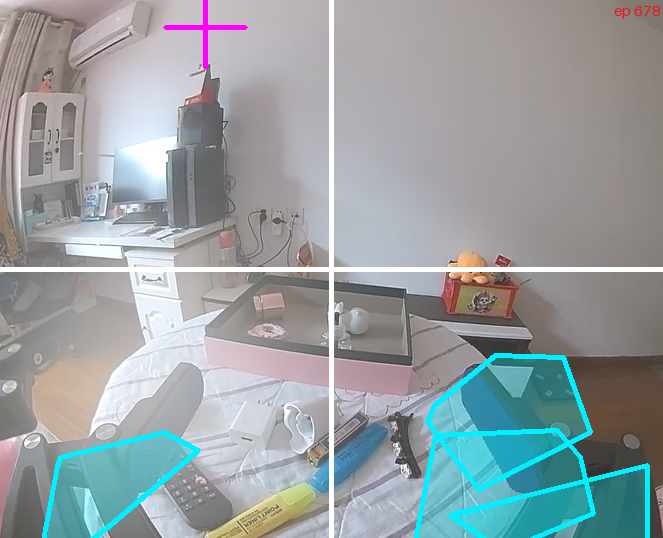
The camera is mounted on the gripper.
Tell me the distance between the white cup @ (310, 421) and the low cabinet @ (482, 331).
1064 millimeters
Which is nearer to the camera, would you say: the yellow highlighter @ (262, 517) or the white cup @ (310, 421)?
the yellow highlighter
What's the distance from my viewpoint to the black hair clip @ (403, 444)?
267 millimeters
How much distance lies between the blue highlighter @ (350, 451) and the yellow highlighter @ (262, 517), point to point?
110 millimeters
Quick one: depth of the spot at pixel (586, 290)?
1303 millimeters
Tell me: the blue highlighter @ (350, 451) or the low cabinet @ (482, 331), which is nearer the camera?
the blue highlighter
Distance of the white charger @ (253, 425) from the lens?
275 millimeters
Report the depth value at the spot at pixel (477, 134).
1237 millimeters
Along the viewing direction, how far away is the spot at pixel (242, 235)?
1561 millimeters
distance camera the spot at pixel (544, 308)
1384 millimeters
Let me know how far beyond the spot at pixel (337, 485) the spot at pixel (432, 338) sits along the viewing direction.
259 millimeters
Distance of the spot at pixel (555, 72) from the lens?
1036 millimeters
